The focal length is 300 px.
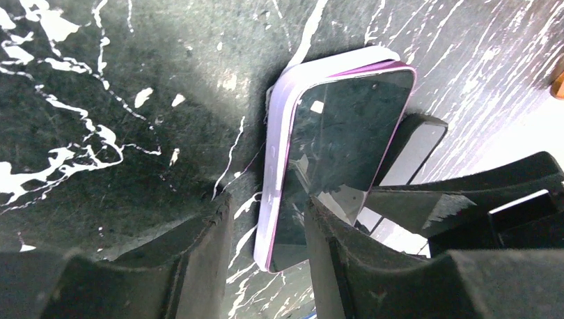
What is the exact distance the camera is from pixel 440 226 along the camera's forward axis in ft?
0.756

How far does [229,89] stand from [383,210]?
0.162 metres

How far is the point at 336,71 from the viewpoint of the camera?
12.3cm

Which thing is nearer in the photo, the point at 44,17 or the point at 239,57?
the point at 44,17

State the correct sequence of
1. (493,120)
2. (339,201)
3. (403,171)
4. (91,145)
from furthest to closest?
1. (493,120)
2. (403,171)
3. (339,201)
4. (91,145)

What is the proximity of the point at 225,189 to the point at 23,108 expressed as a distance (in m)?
0.086

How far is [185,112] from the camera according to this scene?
0.104 meters

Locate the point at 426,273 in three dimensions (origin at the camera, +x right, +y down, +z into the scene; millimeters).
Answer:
(18, 14, 38)

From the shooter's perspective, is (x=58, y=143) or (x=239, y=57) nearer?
(x=58, y=143)

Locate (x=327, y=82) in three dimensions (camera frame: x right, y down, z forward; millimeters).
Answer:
(18, -30, 119)

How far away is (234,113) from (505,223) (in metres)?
0.201

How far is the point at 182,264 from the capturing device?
0.066 m

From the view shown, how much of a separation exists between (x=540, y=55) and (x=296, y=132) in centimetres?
40.4

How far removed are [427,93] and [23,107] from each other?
0.237m

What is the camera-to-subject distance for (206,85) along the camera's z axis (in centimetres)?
10.3

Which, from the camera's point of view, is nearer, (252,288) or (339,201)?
(339,201)

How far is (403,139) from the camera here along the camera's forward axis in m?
0.229

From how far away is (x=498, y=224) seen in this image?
0.681 ft

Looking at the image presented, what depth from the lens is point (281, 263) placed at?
20.5cm

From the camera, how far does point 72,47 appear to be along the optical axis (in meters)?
0.073

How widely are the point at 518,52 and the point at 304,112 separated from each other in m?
0.311

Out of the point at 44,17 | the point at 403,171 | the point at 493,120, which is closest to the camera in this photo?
the point at 44,17

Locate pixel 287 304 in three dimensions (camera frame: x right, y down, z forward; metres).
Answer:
(0.006, 0.165, 0.340)
